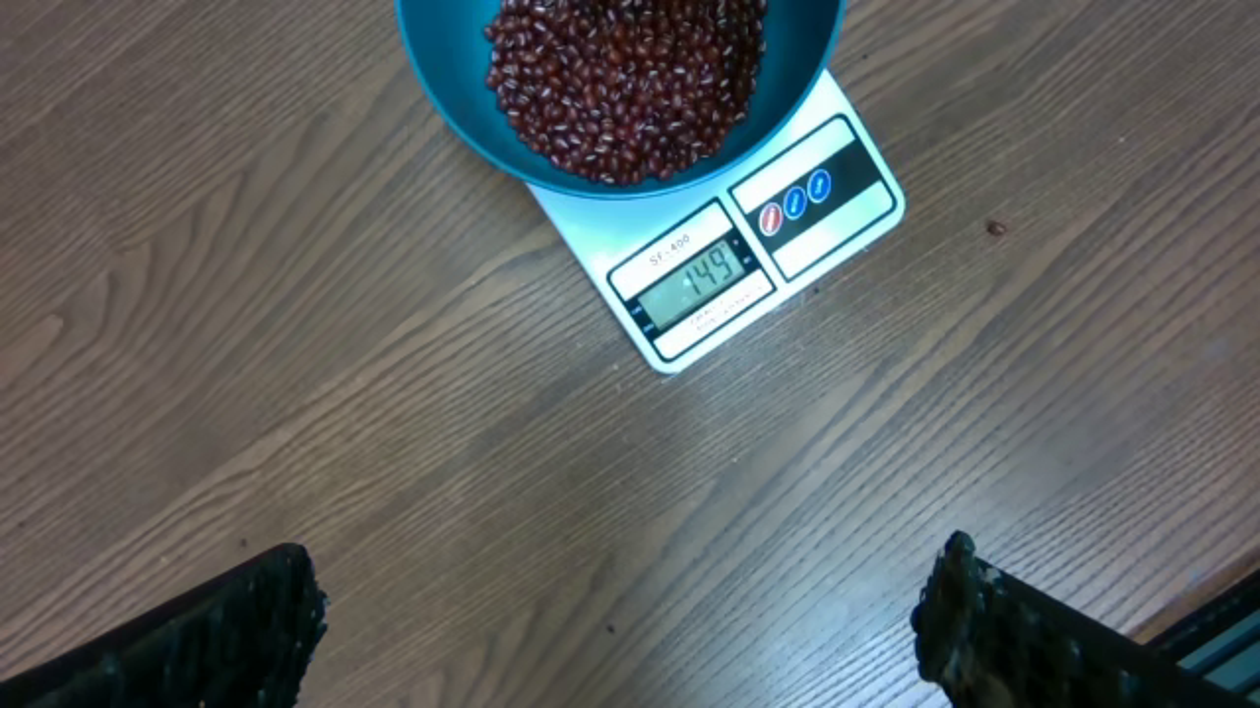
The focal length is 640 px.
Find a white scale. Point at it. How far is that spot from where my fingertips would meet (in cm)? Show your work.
Where the fingertips would meet: pixel (625, 581), depth ≈ 9.5 cm
White scale: pixel (697, 256), depth ≈ 32.1 cm
Forward = object depth − fingertip depth = 32.1 − 9.5 = 22.6 cm
Right of the fingertips ≈ 3.4 cm
Down from the fingertips ≈ -8.3 cm
Total distance = √(forward² + right² + down²) = √(22.6² + 3.4² + (-8.3)²) = 24.3 cm
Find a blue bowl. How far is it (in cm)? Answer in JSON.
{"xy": [453, 67], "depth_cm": 27.0}
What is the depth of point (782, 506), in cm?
34.3
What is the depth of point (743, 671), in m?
0.347
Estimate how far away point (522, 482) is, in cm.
34.7
